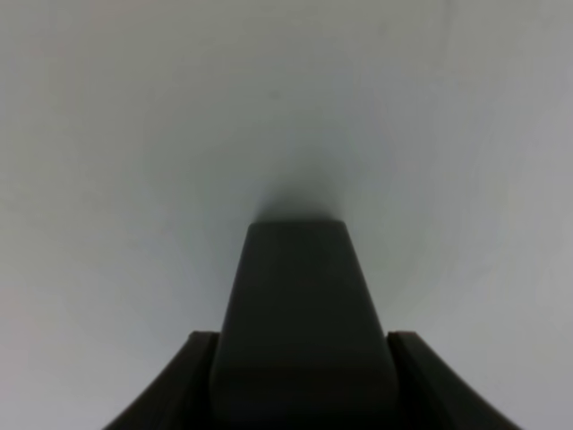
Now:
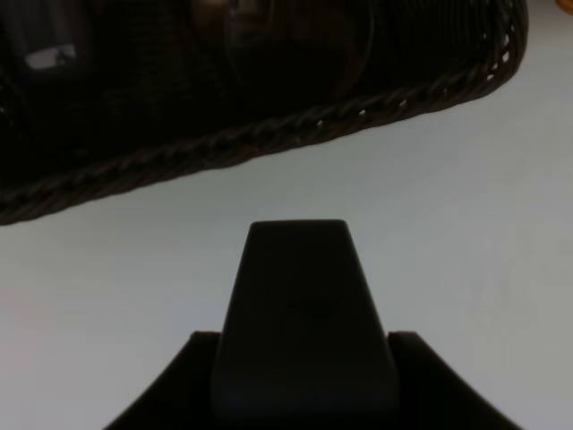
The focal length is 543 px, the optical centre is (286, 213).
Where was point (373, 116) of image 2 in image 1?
out of view
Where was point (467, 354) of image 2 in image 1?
[448, 141]
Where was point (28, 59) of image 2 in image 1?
out of view
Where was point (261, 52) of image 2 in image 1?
out of view
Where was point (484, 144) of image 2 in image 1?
out of view
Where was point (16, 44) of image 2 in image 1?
out of view
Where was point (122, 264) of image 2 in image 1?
out of view
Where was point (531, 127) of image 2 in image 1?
out of view
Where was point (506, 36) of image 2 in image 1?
out of view
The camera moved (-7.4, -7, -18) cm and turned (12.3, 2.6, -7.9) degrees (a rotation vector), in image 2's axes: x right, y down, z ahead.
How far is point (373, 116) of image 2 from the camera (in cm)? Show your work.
Same point in image 1: out of view, so can't triangulate
Depth by eye ≈ 24.4 cm
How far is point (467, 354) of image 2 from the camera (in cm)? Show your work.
Same point in image 1: (448, 141)
Lens distortion: small
Corrected for the turn = (448, 141) rotated by (-12.3, -2.6, 7.9) degrees = (422, 279)
Parallax in y = 279 − 354 = -75 px
Pixels from centre = 279 − 213 = 66 px
Depth = (focal length × move down − pixels from centre × move ahead) ÷ parallax = (543 × (-7) − 66 × (-18)) ÷ (-75) = (-3801 − (-1188)) ÷ (-75) = -2613 ÷ (-75) = 34.8 cm
